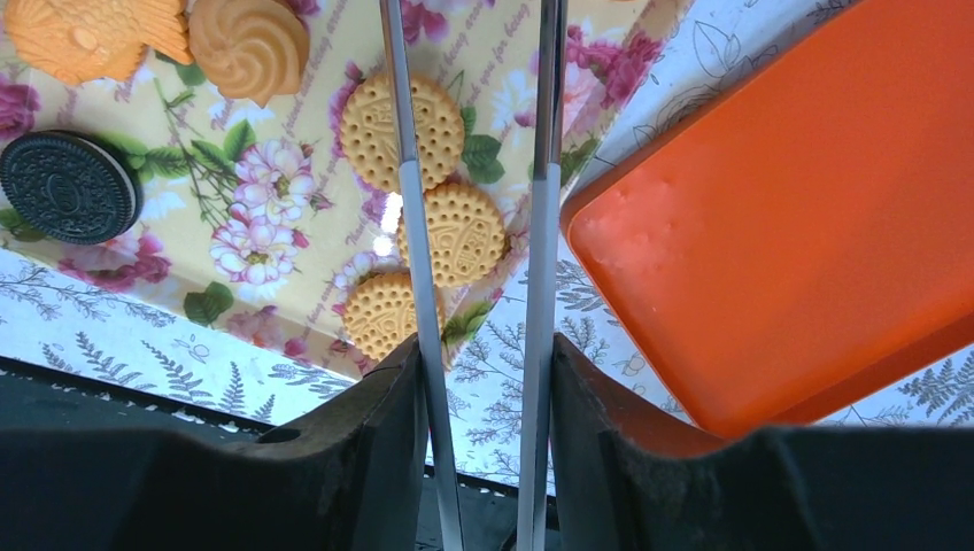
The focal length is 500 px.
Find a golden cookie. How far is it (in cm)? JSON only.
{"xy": [464, 220], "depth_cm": 21.7}
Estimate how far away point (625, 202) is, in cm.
23.1
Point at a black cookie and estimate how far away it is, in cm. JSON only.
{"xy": [72, 192], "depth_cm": 19.5}
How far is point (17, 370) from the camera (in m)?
0.251
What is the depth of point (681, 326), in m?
0.269
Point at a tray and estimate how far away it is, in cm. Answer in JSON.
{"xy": [772, 238], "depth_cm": 24.8}
